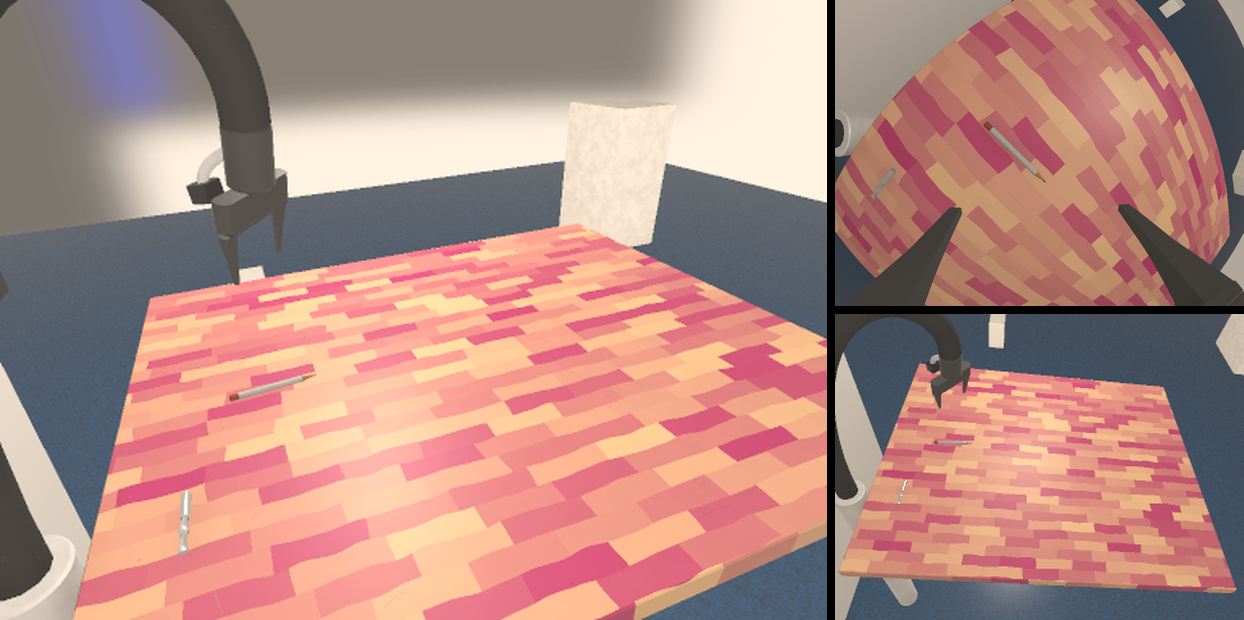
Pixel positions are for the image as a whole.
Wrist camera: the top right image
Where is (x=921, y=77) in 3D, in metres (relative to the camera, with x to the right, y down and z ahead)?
(-0.186, -0.122, 0.244)

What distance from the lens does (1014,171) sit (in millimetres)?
283

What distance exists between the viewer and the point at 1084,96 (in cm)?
29.2

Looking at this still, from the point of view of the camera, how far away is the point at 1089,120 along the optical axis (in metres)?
0.297

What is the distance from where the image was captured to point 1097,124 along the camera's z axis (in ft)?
0.985

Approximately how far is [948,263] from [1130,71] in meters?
0.487

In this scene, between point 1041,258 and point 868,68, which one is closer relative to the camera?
point 1041,258

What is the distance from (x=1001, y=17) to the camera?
0.842ft

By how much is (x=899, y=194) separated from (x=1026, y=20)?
14.42 inches

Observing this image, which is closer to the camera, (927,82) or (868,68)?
(927,82)

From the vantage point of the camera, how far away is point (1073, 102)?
0.290 metres

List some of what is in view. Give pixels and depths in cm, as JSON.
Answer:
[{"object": "pen", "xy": [1012, 150], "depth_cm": 27.1}]

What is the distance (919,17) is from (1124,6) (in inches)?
22.68

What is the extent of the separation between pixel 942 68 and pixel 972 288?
1.337 feet

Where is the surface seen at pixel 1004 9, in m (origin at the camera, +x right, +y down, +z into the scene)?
(-0.055, -0.248, 0.256)

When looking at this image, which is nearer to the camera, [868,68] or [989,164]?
[989,164]

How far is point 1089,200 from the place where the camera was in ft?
1.016

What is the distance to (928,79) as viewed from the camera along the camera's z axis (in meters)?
0.247
